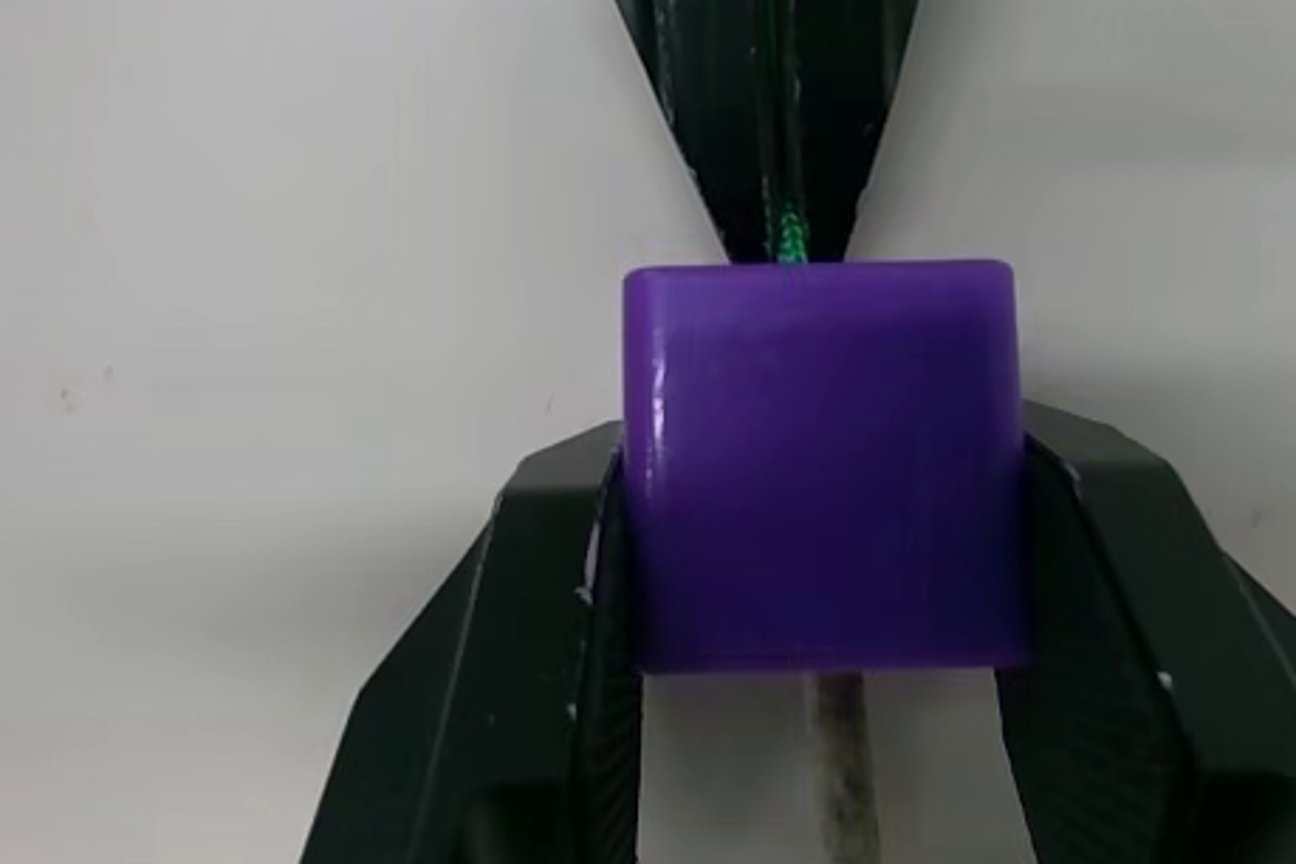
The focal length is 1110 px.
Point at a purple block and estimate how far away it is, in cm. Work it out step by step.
Pixel: (820, 413)
Opposite edges: (818, 266), (829, 670)
Size in pixels = √((829 − 818)² + (670 − 266)²) = 404 px
True size ≈ 2.8 cm
Distance from the camera = focal length × true size ÷ size in pixels = 1110 × 2.8 ÷ 404 = 7.7 cm
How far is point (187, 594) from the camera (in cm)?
10.5
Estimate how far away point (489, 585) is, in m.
0.069
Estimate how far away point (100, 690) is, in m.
0.104
